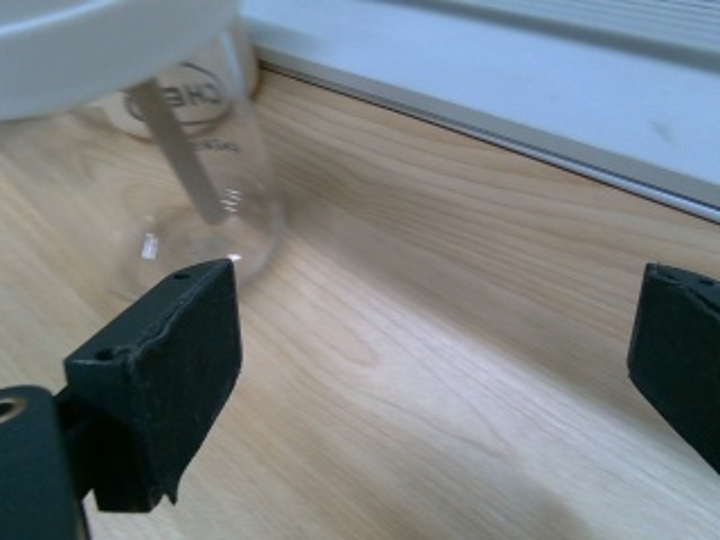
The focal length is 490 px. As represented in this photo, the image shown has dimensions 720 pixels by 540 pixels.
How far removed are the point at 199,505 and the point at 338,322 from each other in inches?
2.62

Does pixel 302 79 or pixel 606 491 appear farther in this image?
pixel 302 79

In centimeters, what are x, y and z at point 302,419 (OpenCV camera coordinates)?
(-1.7, 4.4, 14.7)

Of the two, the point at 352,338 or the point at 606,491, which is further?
the point at 352,338

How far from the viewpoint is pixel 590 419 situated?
13.2 centimetres

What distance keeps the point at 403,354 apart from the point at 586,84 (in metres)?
0.15

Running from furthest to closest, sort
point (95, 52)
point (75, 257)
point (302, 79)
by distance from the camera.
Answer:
point (302, 79), point (75, 257), point (95, 52)

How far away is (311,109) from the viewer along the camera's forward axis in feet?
0.84

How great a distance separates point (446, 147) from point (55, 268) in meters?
0.17

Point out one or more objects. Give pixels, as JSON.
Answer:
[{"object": "jar", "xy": [199, 169]}]

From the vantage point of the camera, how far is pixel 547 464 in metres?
0.13

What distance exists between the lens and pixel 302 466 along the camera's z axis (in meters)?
0.14

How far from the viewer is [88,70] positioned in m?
0.10

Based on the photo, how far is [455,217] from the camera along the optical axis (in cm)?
19.0

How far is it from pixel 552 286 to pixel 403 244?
5.6cm

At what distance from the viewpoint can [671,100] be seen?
0.19 m

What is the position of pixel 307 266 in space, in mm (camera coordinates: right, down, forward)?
(-19, -1, 186)

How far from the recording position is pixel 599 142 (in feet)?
0.60
